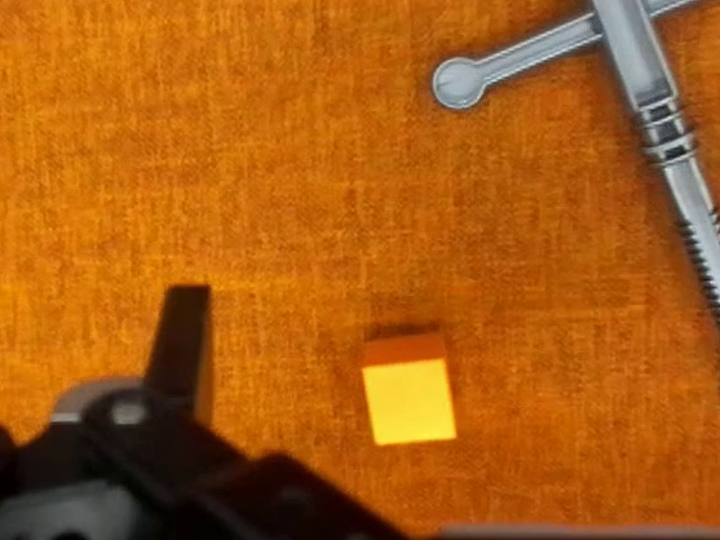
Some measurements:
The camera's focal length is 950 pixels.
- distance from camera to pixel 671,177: 27.7cm
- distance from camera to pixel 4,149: 30.1cm
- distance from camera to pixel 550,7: 27.8cm
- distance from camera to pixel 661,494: 31.3cm
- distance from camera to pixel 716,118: 28.3cm
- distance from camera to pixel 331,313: 30.6cm
